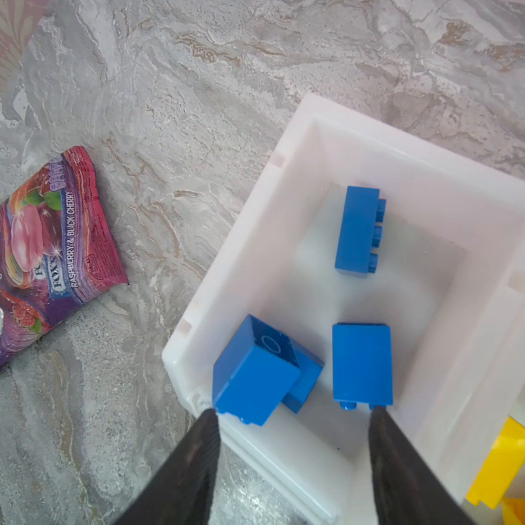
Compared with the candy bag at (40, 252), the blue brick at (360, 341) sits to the right in the photo.
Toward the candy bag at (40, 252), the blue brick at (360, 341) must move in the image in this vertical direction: up.
